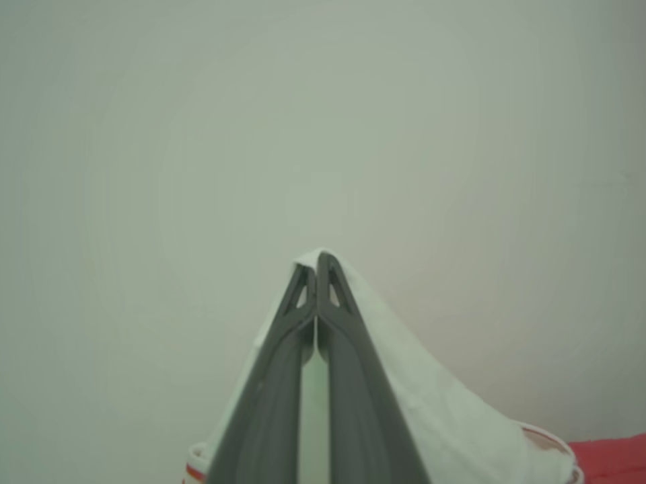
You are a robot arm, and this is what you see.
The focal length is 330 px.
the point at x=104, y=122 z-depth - 31.5 cm.
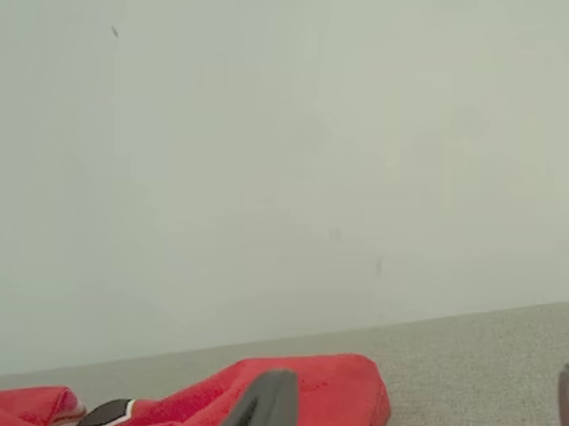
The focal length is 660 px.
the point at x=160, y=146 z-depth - 68.2 cm.
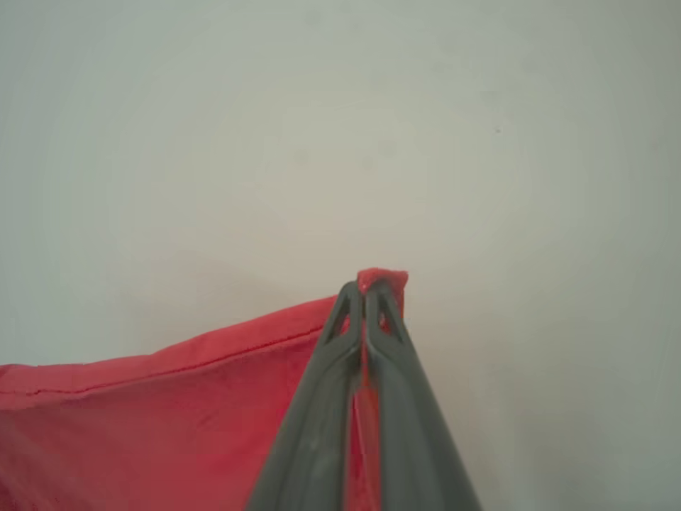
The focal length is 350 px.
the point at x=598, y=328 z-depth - 28.2 cm.
